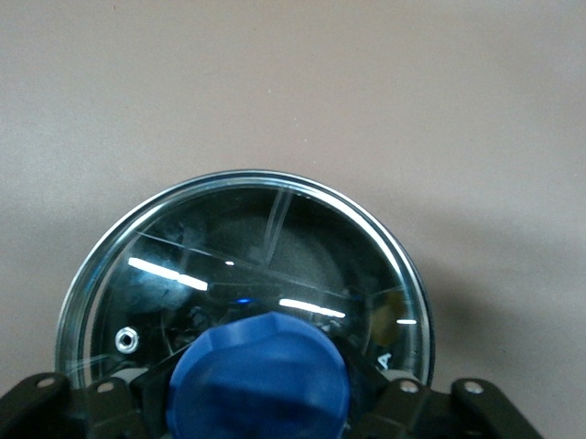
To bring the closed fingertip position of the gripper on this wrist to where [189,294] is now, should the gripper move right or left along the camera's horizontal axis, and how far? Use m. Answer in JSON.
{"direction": "left", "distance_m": 0.049}

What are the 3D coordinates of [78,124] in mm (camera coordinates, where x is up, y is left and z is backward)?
(71, 156, -253)

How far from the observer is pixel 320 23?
0.270 metres

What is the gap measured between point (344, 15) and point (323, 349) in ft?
0.831

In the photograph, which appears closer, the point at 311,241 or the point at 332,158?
the point at 311,241

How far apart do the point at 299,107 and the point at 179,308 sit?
0.542 feet

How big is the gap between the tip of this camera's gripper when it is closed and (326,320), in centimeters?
5.4

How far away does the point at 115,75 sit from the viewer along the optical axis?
0.843 ft

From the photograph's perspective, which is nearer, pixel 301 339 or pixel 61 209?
pixel 301 339

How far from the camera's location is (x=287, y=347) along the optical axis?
12.8 centimetres

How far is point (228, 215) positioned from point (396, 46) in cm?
18.8

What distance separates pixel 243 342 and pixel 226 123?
180 millimetres

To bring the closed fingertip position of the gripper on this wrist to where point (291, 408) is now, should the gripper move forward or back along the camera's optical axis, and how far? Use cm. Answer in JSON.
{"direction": "back", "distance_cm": 3.7}

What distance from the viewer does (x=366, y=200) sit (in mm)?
265

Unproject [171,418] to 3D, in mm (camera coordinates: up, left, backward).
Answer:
(-48, 31, -87)

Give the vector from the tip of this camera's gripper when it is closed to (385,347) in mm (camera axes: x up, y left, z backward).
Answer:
(-6, -59, -28)

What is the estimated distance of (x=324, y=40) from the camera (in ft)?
0.885

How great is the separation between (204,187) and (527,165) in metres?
0.248

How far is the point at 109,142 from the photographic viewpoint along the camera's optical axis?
9.99 inches

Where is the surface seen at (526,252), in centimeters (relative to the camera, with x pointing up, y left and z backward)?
(-2.3, -17.8, -27.2)

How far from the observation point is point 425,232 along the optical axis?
10.50 inches

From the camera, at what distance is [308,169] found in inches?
10.35

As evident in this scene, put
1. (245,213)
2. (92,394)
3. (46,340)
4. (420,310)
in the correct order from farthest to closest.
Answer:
1. (46,340)
2. (245,213)
3. (420,310)
4. (92,394)

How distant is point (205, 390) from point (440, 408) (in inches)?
3.00

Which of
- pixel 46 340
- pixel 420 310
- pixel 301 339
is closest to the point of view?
pixel 301 339

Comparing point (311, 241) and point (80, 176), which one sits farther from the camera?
point (80, 176)

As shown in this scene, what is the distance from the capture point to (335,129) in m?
0.266
